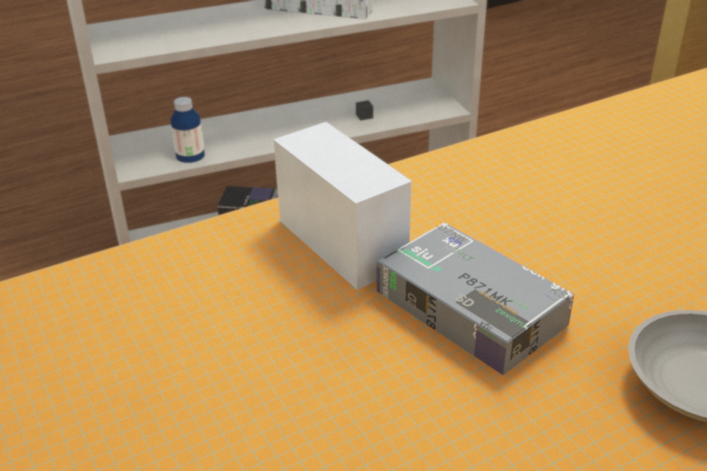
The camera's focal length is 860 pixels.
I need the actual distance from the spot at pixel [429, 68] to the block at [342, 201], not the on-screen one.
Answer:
Roughly 201.7 cm.
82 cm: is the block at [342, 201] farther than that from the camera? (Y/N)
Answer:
N.
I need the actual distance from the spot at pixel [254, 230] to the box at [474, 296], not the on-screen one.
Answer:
Roughly 16.4 cm.
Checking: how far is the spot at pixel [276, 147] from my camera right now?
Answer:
Roughly 53.0 cm.
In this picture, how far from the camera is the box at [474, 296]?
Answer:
Roughly 46.2 cm.
